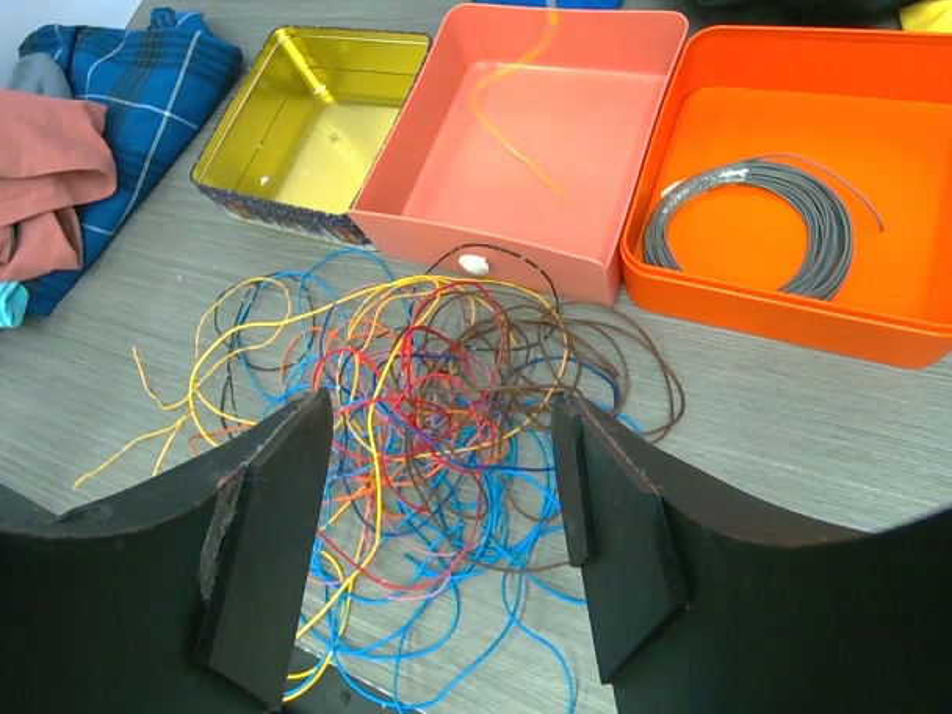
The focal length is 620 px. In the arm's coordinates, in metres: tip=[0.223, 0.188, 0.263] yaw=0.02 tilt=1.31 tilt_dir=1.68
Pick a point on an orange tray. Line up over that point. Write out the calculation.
Orange tray: at (855, 102)
Spot straight below the gripper: (583, 531)
Error right in the picture: about 0.203 m
Error up in the picture: about 0.267 m
Picture right, in the arm's axes = (cos(yaw), sin(yaw)) = (cos(0.02), sin(0.02)) = (1.000, 0.020)
Picture up, in the arm's axes = (-sin(yaw), cos(yaw)) = (-0.020, 1.000)
Move = error right * picture right + error up * picture up = 0.203 * (1.000, 0.020) + 0.267 * (-0.020, 1.000) = (0.198, 0.271) m
New position = tip + move = (0.223, 0.188) + (0.198, 0.271) = (0.421, 0.459) m
Length of the move = sqrt(0.198^2 + 0.271^2) = 0.336 m
Lined up before moving (within 0.02 m)? 0.336 >= 0.02, so no
